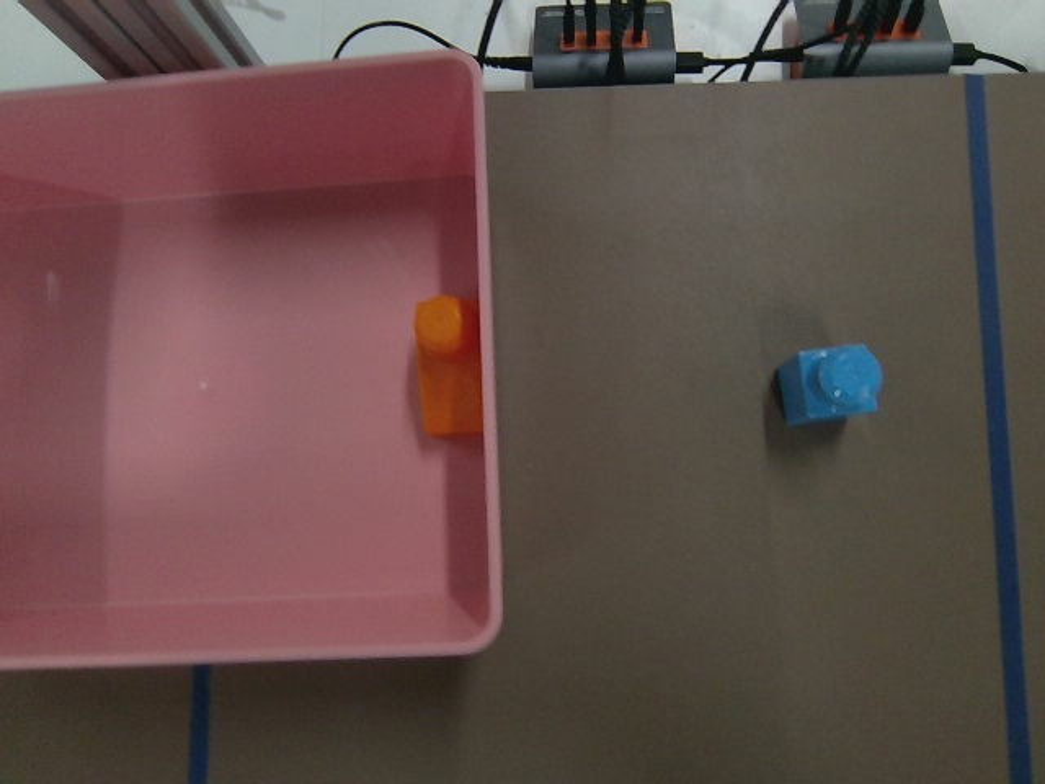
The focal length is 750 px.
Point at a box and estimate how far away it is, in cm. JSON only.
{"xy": [245, 392], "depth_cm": 39.9}
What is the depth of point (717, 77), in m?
0.504
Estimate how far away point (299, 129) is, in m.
0.359
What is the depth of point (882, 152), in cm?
39.8
